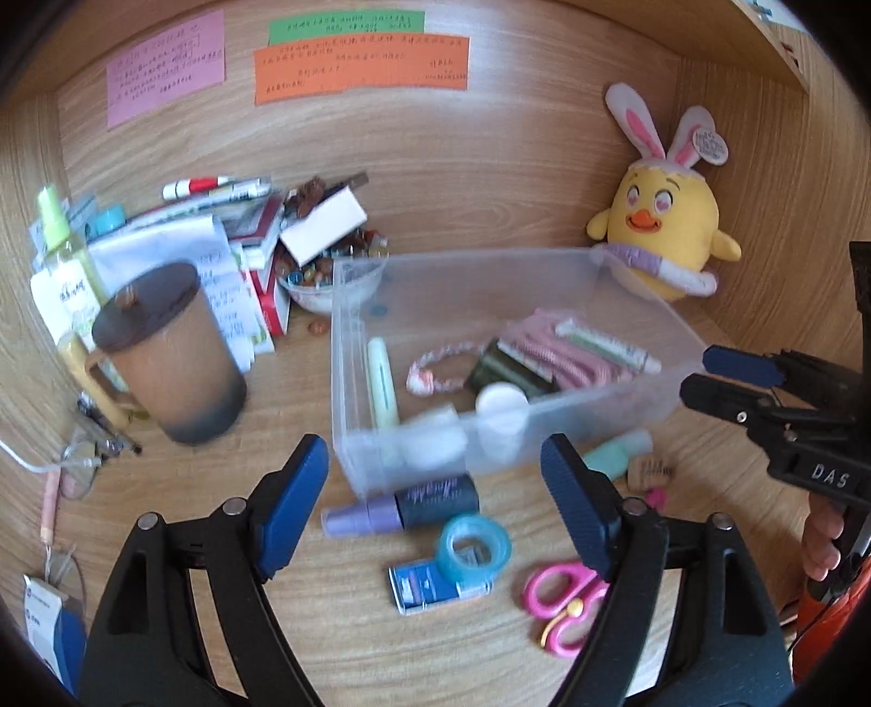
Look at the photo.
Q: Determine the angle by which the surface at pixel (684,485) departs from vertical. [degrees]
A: 90°
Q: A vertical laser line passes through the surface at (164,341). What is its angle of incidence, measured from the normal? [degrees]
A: 88°
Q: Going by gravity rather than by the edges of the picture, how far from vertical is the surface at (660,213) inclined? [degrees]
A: 21°
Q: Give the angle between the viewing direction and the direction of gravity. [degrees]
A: 46°
